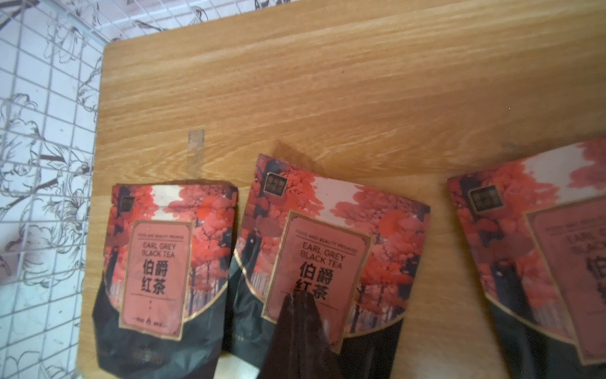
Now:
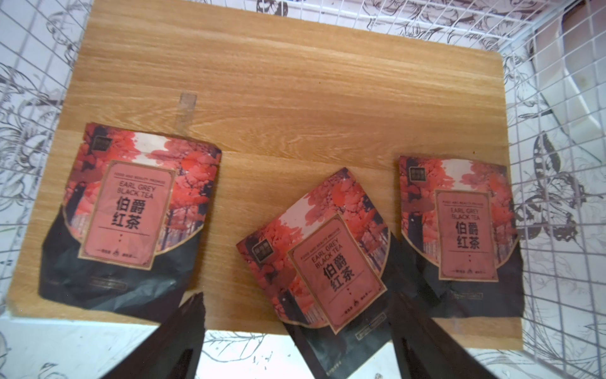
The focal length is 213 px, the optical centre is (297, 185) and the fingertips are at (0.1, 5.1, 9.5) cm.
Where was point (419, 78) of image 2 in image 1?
[497, 16]
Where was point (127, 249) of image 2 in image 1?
[157, 317]
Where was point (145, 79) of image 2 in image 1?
[154, 126]
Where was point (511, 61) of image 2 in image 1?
out of view
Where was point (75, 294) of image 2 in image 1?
[121, 366]
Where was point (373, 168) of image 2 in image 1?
[441, 172]
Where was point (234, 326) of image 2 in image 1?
out of view
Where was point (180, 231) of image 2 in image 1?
[204, 292]
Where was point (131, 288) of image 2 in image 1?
[165, 361]
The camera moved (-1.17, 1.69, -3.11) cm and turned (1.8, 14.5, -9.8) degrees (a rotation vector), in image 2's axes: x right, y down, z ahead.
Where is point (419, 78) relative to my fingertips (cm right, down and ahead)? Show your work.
Same point in image 1: (497, 16)
Lens distortion: small
With the camera's turn undone = (497, 16) rotated by (-1.8, -14.5, 9.8) degrees = (430, 80)
Shift in x = 430 − 419 = 11 px
Pixels from centre = 430 − 297 = 133 px
Depth = (focal length × move right − pixels from centre × move ahead) / shift = (213 × (-1.17) − 133 × (-3.11)) / 11 = (-249.21 − (-413.63)) / 11 = 164.42 / 11 = 14.9 cm
Right of the camera ≈ 8.5 cm
Down from the camera ≈ -7.1 cm
From the fingertips = (right, down, depth) − fingertips = (8.5, -7.1, 14.9) − (0.1, 5.1, 9.5) = (8.4, -12.2, 5.4) cm
If I closed now, would that point be between the fingertips? no
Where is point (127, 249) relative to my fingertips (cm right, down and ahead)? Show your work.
Same point in image 1: (157, 317)
Lens distortion: small
With the camera's turn undone = (157, 317) rotated by (-1.8, -14.5, 9.8) degrees = (27, 325)
Shift in x = 27 − 127 = -100 px
Pixels from centre = 27 − 297 = -270 px
Depth = (focal length × move right − pixels from centre × move ahead) / shift = (213 × (-1.17) − (-270) × (-3.11)) / (-100) = (-249.21 − 839.7) / (-100) = -1088.91 / (-100) = 10.9 cm
Right of the camera ≈ -8.7 cm
Down from the camera ≈ 3.0 cm
From the fingertips = (right, down, depth) − fingertips = (-8.7, 3.0, 10.9) − (0.1, 5.1, 9.5) = (-8.8, -2.1, 1.4) cm
If I closed now, would that point be between the fingertips? no
